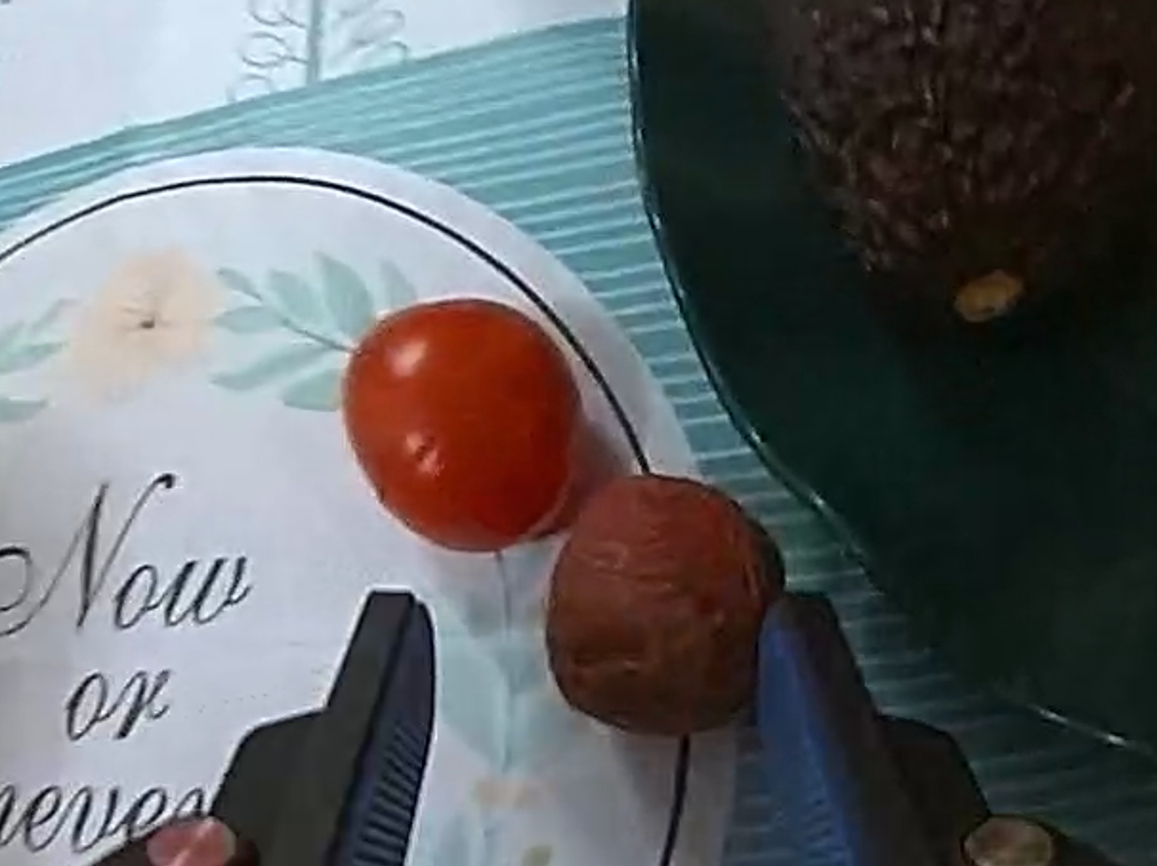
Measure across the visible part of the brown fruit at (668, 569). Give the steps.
Actual span ≈ 3.1 cm
Opposite edges: (626, 729), (692, 482)
Span in pixels = √((692 − 626)² + (729 − 482)²) = 256 px
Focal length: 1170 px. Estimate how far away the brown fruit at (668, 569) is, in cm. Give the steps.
Depth = focal length × actual span / span in pixels = 1170 × 3.1 / 256 = 14.2 cm
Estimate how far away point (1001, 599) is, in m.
0.127
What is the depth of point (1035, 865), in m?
0.073
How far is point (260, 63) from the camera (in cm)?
23.0
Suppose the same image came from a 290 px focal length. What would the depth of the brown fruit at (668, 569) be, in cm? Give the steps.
Depth = focal length × actual span / span in pixels = 290 × 3.1 / 256 = 3.5 cm
